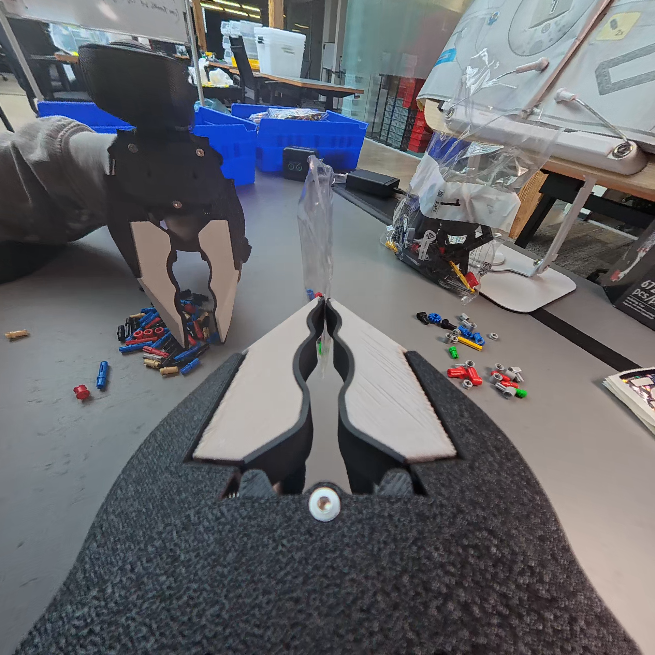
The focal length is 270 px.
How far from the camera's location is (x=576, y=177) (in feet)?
4.13

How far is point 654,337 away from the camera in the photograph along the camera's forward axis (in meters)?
0.32

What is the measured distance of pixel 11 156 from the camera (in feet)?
0.81

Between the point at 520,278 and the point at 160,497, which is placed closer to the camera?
the point at 160,497

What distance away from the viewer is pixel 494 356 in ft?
0.89

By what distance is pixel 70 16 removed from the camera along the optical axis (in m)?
1.53

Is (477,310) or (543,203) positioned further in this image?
(543,203)

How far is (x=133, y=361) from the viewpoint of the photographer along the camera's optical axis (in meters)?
0.22

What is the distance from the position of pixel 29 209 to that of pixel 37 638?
0.37m

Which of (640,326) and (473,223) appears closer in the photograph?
(473,223)

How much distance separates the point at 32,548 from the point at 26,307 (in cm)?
21.8

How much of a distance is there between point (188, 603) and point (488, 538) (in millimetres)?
49

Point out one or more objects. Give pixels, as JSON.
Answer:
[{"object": "small clear plastic bag", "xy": [315, 227]}]

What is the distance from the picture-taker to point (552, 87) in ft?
0.89

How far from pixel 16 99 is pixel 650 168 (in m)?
6.34

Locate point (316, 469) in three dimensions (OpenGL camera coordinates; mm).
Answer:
(-7, -91, -177)

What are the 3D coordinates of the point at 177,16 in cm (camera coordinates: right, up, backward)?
(-94.4, 195.7, -172.9)

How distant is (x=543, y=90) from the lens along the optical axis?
0.906 ft
